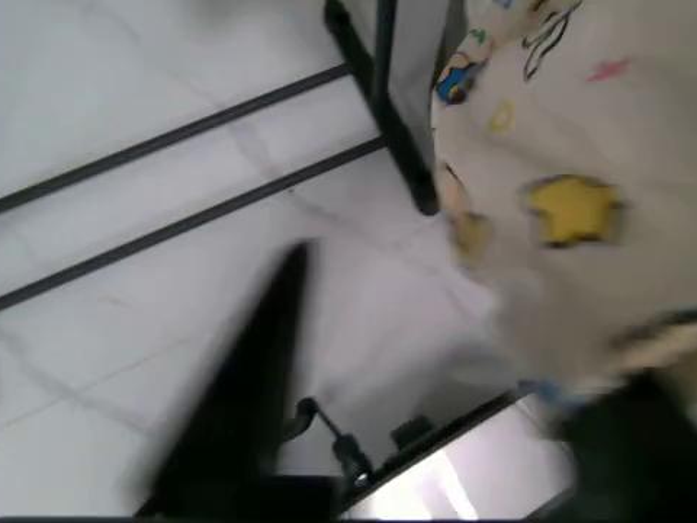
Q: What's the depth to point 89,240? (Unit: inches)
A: Its depth is about 28.5 in.
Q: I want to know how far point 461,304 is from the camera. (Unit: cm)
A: Approximately 70.4 cm.
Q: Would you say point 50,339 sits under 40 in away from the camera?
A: Yep.
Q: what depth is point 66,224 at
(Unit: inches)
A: About 28.7 in from the camera.
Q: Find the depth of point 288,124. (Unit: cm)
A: Depth: 76.9 cm.
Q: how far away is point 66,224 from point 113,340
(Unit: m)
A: ~0.195 m
